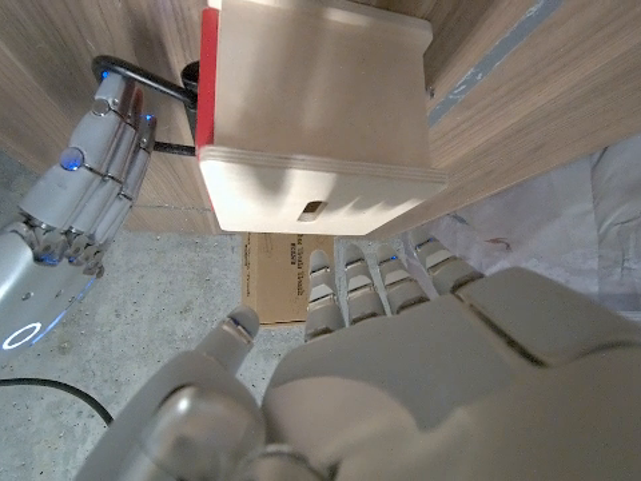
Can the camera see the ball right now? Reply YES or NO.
NO
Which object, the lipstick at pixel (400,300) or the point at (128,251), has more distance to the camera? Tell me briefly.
I can't find the lipstick in this picture.
